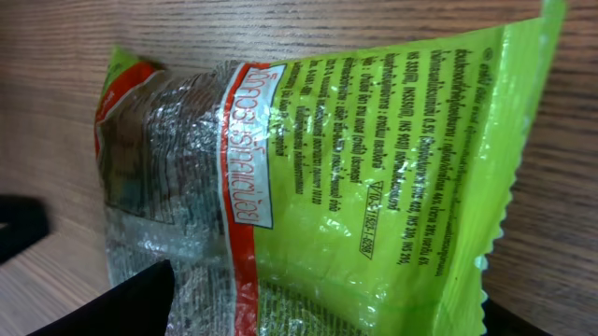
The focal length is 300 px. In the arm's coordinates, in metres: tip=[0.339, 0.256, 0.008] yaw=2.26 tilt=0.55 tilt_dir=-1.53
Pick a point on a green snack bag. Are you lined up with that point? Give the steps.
Green snack bag: at (308, 174)
Going straight down, the gripper lands at: (295, 278)
Gap right in the image ≈ 0.010 m
Gap up in the image ≈ 0.034 m
Image right, in the arm's axes = (cos(yaw), sin(yaw)) = (cos(2.26), sin(2.26)) = (-0.636, 0.772)
Image up, in the arm's axes = (-sin(yaw), cos(yaw)) = (-0.772, -0.636)
Move = gap right · image right + gap up · image up = 0.010 · (-0.636, 0.772) + 0.034 · (-0.772, -0.636) = (-0.033, -0.014) m
New position = tip + move = (0.339, 0.256) + (-0.033, -0.014) = (0.306, 0.242) m
Length of the move = √((-0.033)² + (-0.014)²) = 0.036 m
Lined up (within 0.02 m)? 0.036 ≥ 0.02, so no
